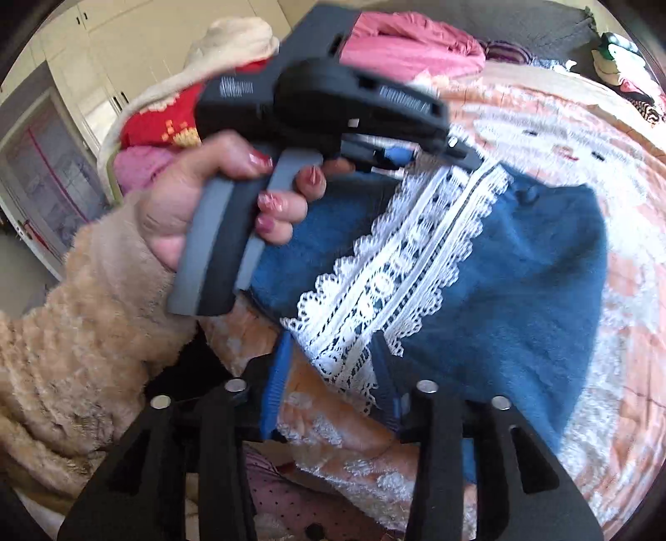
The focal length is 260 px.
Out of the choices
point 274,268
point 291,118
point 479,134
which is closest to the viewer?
point 291,118

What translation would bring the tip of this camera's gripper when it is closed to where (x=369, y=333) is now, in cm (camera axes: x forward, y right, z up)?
(1.0, 2.1, 0.3)

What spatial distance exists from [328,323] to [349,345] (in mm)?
18

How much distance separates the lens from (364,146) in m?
0.17

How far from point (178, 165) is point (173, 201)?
0.069 ft

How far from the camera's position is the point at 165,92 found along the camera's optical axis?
17.31 inches

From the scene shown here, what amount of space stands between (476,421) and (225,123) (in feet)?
0.51

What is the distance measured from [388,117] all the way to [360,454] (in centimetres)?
17.7

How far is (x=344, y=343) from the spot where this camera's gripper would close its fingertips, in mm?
13

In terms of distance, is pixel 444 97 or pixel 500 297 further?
pixel 444 97

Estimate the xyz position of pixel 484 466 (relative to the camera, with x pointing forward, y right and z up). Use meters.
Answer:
(0.050, 0.047, -0.058)

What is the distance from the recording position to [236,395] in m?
0.07

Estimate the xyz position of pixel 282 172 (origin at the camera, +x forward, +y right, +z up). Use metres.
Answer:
(0.125, -0.025, 0.054)

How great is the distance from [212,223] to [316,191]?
0.06 metres

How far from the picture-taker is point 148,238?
0.12 m

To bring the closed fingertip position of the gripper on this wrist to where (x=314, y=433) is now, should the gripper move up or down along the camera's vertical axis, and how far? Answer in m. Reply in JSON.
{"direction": "down", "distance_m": 0.066}

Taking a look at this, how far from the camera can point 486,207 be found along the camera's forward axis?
0.493 feet

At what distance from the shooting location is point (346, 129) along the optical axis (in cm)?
11.4

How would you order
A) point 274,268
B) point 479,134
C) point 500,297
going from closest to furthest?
point 500,297 → point 274,268 → point 479,134

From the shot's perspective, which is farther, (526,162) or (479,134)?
(479,134)

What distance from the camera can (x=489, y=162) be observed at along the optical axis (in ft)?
0.53

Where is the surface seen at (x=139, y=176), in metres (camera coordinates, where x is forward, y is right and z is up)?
(0.466, -0.473, 0.243)

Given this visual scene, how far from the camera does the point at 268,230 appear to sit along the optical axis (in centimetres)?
12.6

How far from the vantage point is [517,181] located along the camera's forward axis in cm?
16.3

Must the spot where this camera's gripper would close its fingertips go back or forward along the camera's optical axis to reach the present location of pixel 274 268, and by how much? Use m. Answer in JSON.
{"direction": "forward", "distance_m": 0.068}

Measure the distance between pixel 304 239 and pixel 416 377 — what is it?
0.15 m

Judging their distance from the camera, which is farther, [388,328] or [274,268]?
[274,268]
